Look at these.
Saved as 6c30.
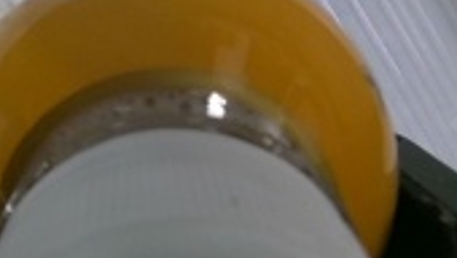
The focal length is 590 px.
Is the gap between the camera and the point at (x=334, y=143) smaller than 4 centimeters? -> No
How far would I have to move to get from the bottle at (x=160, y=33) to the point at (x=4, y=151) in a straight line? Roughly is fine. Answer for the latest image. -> 3 centimeters
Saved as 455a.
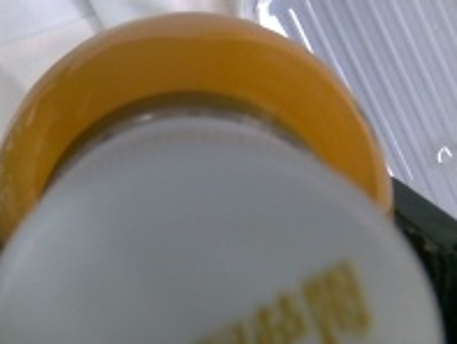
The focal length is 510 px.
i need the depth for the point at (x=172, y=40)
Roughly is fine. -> 8 centimeters
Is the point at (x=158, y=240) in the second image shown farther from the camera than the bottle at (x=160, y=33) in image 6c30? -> No
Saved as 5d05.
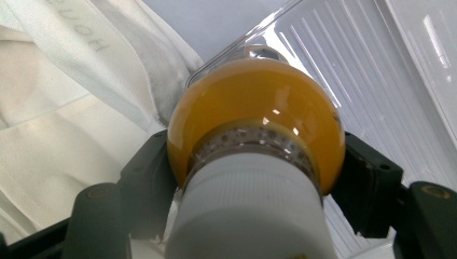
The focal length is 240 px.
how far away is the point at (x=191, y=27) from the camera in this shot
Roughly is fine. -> 19 centimeters
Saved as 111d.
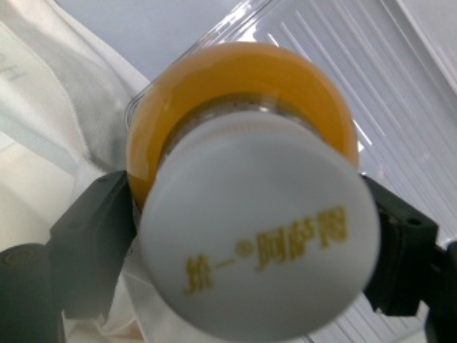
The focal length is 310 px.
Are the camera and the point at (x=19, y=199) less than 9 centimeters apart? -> No
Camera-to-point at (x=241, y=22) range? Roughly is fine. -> 19 centimeters
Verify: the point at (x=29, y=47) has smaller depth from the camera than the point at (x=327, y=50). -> Yes
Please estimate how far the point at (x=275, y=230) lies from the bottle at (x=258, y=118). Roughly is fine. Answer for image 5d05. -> 3 centimeters
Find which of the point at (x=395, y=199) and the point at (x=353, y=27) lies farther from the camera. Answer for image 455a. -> The point at (x=353, y=27)
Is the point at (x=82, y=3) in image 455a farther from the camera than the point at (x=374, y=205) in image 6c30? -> Yes
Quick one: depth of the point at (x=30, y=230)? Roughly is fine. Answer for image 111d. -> 22 centimeters
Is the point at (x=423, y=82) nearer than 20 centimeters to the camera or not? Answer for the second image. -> No
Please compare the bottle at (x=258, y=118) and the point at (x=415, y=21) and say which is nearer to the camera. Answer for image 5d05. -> The bottle at (x=258, y=118)
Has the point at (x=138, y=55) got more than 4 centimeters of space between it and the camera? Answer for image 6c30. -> Yes
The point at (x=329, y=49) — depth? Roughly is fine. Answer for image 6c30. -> 9 centimeters
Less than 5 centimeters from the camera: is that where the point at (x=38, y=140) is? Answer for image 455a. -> No
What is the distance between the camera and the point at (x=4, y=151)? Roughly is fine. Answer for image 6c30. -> 8 centimeters
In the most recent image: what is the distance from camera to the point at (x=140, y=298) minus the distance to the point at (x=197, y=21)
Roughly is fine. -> -8 centimeters
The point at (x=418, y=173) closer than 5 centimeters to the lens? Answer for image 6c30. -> No
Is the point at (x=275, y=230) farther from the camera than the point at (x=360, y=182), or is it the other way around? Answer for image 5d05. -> The point at (x=360, y=182)
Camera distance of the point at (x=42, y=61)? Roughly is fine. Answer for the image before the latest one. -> 21 centimeters
